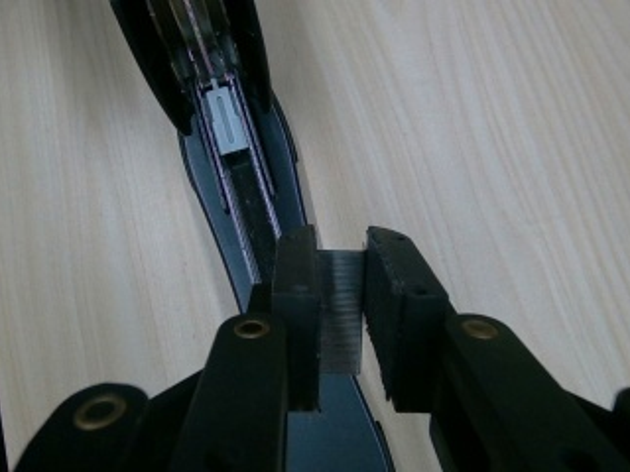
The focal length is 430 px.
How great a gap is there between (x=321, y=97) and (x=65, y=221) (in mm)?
145

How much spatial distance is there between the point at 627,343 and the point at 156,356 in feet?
0.744

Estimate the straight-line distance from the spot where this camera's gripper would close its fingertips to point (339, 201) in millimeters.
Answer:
106

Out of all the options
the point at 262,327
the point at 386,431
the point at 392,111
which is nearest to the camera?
the point at 262,327

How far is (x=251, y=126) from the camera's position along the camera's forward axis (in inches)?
6.94

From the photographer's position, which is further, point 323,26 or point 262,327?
point 323,26

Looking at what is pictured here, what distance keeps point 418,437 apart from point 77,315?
17.3 centimetres

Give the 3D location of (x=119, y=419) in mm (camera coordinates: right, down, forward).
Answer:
(-25, 24, 54)

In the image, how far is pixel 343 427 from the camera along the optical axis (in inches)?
7.30

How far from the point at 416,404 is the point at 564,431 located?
3.3 centimetres

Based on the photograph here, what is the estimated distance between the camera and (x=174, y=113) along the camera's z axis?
176mm

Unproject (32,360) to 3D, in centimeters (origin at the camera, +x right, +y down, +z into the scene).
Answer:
(-13.6, 6.0, 20.1)

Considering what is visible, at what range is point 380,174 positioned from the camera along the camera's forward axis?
8.59 inches

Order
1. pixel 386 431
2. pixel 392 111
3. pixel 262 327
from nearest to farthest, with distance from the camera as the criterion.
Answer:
pixel 262 327 → pixel 386 431 → pixel 392 111

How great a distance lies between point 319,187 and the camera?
21.7cm

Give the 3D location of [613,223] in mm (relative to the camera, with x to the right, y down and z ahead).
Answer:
(150, -6, 218)

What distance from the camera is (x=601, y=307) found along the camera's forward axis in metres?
0.211

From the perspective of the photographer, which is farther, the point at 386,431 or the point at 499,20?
the point at 499,20

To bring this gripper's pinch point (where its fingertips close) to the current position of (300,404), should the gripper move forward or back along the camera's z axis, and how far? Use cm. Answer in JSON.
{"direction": "back", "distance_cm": 3.3}

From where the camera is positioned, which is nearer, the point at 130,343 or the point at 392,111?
the point at 130,343

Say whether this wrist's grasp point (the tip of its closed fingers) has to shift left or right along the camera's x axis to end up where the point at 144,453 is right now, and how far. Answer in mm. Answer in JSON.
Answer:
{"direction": "left", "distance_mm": 28}

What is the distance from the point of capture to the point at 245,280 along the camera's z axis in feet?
0.627

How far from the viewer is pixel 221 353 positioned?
0.214 feet

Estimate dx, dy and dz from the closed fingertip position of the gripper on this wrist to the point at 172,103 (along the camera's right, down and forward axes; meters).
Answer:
(-0.065, -0.061, 0.061)

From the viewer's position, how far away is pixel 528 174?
220mm

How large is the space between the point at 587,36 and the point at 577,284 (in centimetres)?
13.4

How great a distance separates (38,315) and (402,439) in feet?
0.605
